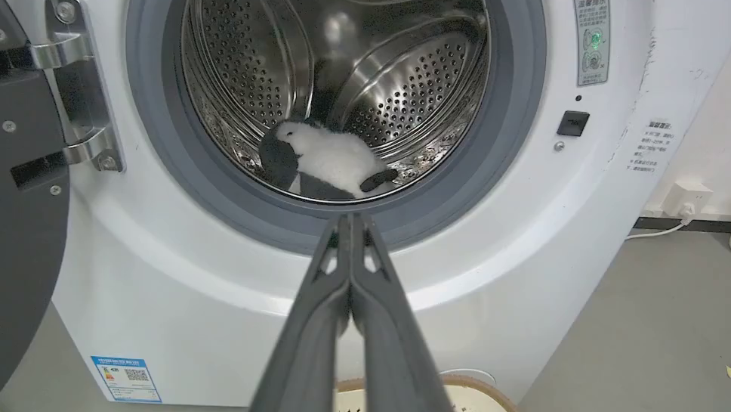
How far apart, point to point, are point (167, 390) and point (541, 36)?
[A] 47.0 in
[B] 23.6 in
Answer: B
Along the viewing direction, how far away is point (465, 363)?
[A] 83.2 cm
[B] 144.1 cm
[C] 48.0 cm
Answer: C
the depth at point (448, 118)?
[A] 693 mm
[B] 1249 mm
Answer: A
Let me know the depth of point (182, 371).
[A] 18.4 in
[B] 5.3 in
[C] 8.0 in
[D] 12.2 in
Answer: A
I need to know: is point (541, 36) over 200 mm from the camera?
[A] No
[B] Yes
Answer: B
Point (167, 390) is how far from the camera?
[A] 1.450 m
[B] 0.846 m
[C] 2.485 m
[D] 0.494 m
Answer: D
